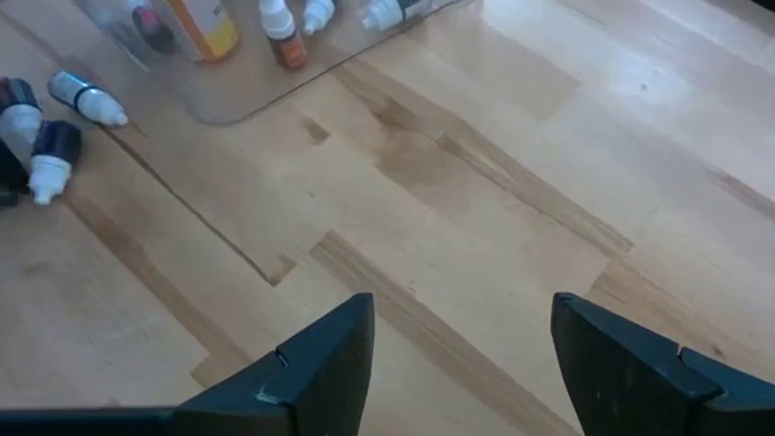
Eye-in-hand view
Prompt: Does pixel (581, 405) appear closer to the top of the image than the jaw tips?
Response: no

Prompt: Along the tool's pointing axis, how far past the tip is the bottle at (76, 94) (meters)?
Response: 0.171 m

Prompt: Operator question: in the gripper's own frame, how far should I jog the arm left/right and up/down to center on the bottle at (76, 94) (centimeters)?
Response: left 21.7 cm / up 4.8 cm

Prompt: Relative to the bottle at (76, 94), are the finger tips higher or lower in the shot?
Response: lower

